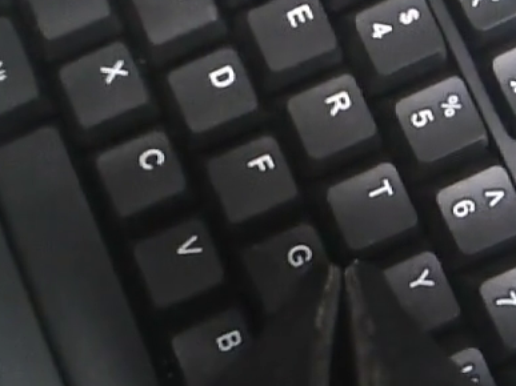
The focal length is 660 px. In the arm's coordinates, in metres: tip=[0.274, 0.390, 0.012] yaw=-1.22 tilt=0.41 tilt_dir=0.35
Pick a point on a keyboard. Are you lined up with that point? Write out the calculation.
Keyboard: pixel (199, 87)
Going straight down, the gripper lands at: (341, 340)
Offset right in the picture ≈ -0.028 m
Offset up in the picture ≈ 0.048 m
Picture right, in the arm's axes = (cos(yaw), sin(yaw)) = (cos(-1.22), sin(-1.22)) = (0.344, -0.939)
Picture up, in the arm's axes = (-sin(yaw), cos(yaw)) = (0.939, 0.344)
Move = offset right · picture right + offset up · picture up = -0.028 · (0.344, -0.939) + 0.048 · (0.939, 0.344) = (0.035, 0.043) m
Target = tip + move = (0.274, 0.390) + (0.035, 0.043) = (0.309, 0.433) m
Length of the move = √(0.035² + 0.043²) = 0.055 m
Lined up (within 0.02 m)? 0.055 ≥ 0.02, so no
